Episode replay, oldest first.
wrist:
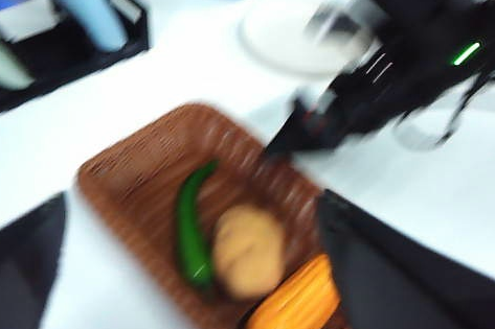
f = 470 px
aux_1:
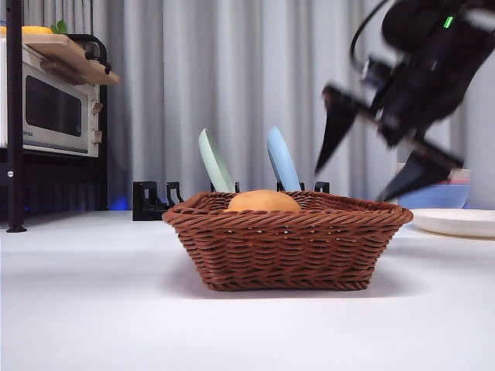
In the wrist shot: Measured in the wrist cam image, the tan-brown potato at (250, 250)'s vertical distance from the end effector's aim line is twenty-one centimetres down.
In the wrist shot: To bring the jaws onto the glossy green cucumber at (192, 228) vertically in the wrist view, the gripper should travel twenty-two centimetres down.
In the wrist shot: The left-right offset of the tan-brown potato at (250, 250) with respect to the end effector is five centimetres to the right.
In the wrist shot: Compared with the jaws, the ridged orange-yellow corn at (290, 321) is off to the right.
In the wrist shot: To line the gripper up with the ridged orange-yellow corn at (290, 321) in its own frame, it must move twenty-four centimetres down.
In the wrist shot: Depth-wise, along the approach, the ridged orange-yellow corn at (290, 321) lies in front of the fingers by twenty centimetres.
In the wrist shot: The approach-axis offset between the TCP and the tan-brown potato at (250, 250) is twenty-six centimetres.
